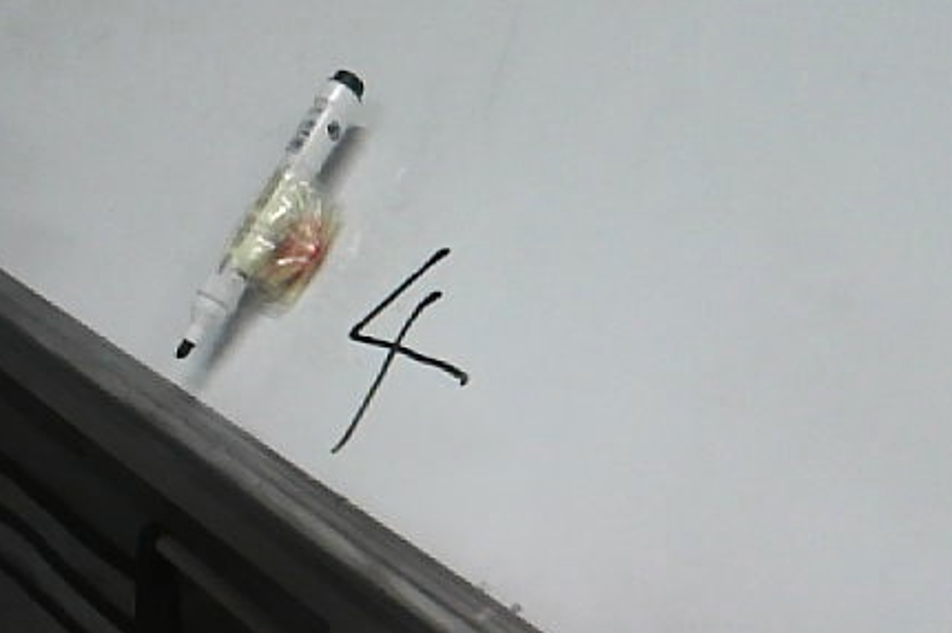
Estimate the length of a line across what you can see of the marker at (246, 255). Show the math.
Physical size ≈ 13.0 cm
Endpoints: (187, 355), (354, 76)
Size in pixels = √((354 − 187)² + (355 − 76)²) = 325 px
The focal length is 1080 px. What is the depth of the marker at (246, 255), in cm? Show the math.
Depth = focal length × physical size / size in pixels = 1080 × 13.0 / 325 = 43.2 cm
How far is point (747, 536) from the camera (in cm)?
30.4
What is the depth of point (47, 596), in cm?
65.8
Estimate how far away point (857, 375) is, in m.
0.307
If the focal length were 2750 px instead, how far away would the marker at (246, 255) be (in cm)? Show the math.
Depth = focal length × physical size / size in pixels = 2750 × 13.0 / 325 = 110.0 cm
